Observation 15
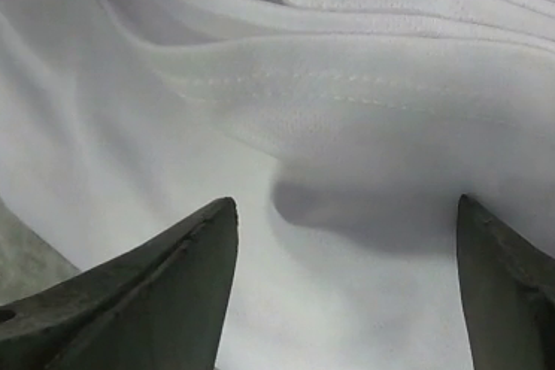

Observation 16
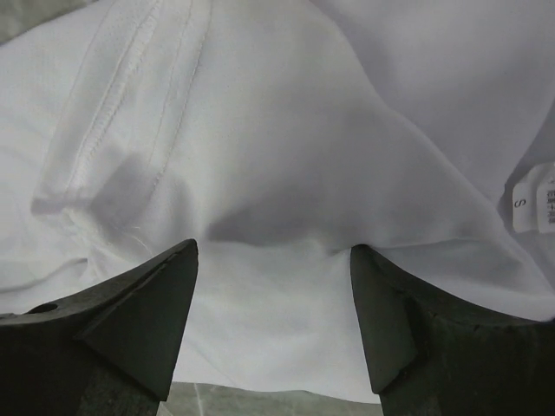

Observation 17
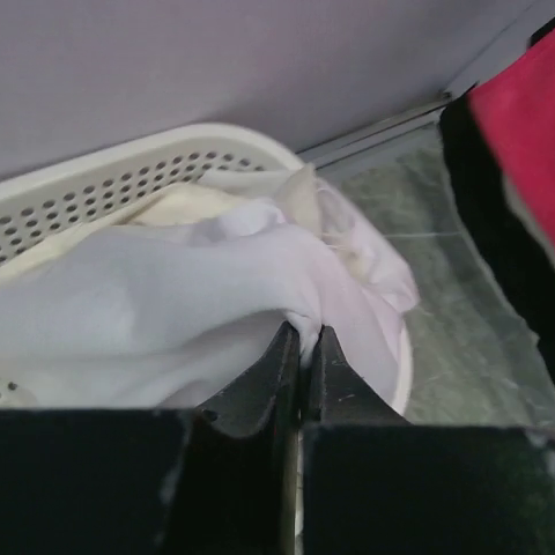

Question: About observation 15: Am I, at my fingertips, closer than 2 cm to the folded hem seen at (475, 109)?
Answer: No.

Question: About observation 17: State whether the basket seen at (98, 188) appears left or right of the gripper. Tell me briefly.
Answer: The basket seen at (98, 188) lies to the gripper's left.

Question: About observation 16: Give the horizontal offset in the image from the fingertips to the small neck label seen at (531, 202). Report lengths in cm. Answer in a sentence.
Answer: The off-center distance of the small neck label seen at (531, 202) from the gripper centerline is 9 cm to the right.

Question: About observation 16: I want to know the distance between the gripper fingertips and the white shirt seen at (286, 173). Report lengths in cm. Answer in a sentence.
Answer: From the fingertips, the distance to the white shirt seen at (286, 173) comes to 4 cm.

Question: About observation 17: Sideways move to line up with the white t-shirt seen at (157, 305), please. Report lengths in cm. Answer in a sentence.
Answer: Seen from the wrist camera, the white t-shirt seen at (157, 305) is offset from the fingertips by 6 cm to the left.

